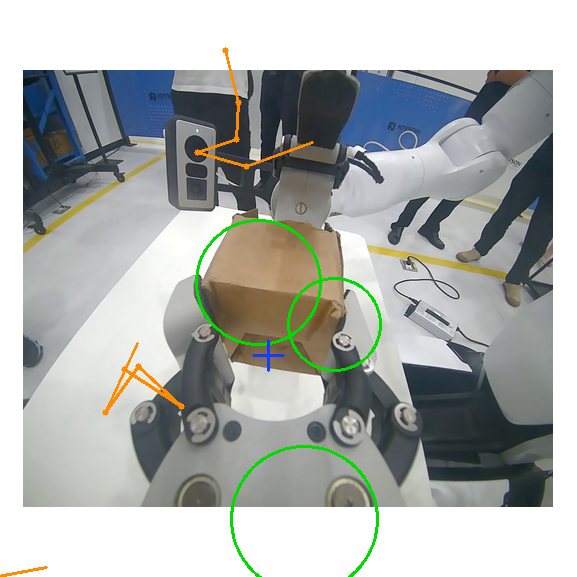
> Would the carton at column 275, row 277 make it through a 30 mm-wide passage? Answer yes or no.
No
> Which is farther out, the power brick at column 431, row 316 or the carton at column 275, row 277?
The power brick
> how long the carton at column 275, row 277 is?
103 mm
